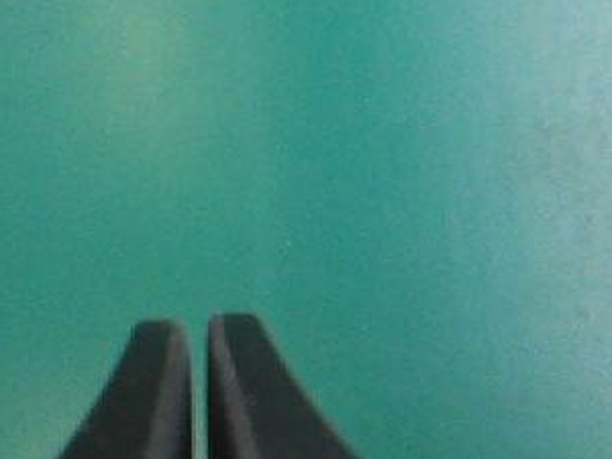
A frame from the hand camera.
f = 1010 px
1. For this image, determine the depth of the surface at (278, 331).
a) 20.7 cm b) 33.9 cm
b) 33.9 cm
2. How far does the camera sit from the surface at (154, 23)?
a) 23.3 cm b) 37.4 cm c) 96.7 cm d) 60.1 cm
b) 37.4 cm
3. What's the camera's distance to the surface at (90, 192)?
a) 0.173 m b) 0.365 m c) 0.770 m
b) 0.365 m
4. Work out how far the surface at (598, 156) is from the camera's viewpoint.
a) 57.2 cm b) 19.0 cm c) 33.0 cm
c) 33.0 cm
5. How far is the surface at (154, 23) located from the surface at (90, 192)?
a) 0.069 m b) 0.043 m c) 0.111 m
a) 0.069 m
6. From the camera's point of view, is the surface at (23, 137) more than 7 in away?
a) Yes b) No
a) Yes
